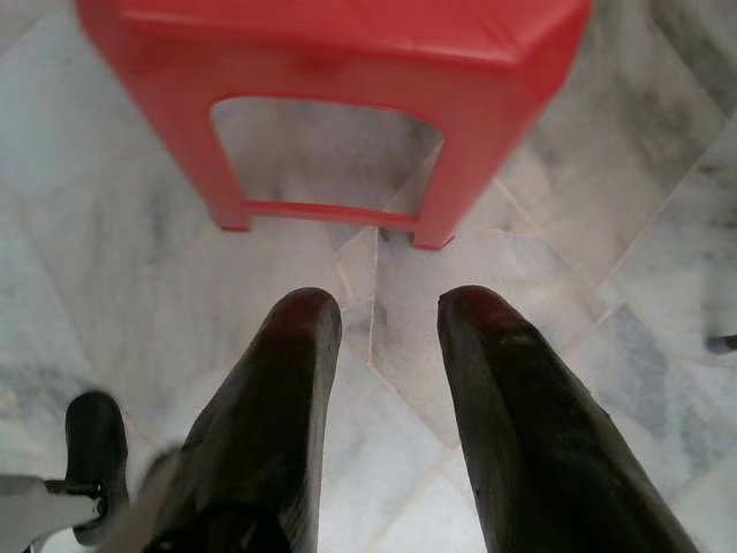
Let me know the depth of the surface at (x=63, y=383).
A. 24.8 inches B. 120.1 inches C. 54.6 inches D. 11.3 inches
A
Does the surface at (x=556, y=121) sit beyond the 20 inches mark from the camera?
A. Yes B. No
A
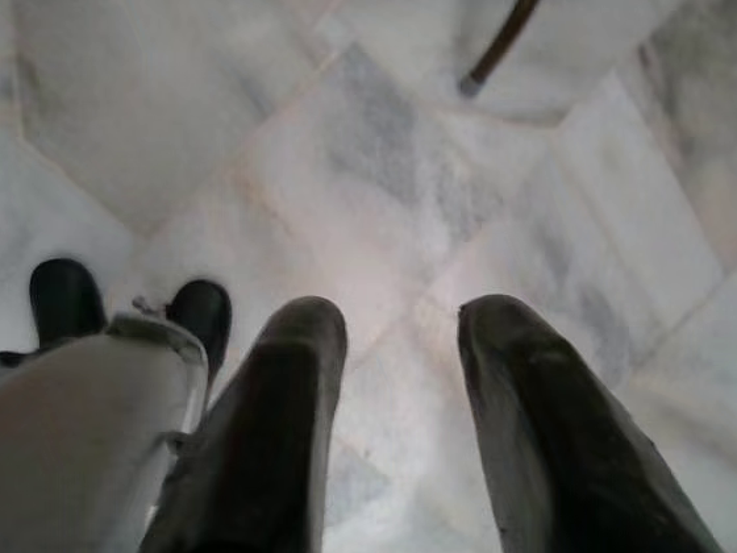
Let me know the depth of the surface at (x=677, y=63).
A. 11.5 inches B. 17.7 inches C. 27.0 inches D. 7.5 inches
C
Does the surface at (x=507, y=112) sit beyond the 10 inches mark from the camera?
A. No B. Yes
B
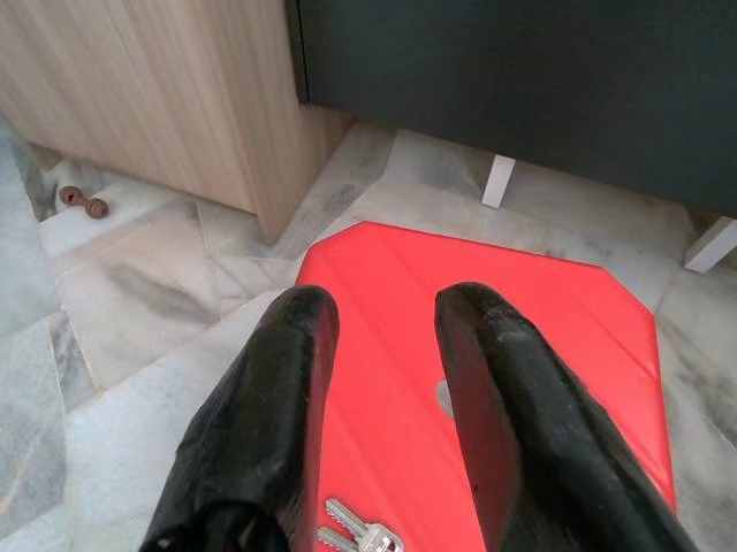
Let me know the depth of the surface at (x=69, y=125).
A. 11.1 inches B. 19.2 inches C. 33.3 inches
C
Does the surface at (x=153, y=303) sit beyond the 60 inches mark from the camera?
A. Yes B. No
B
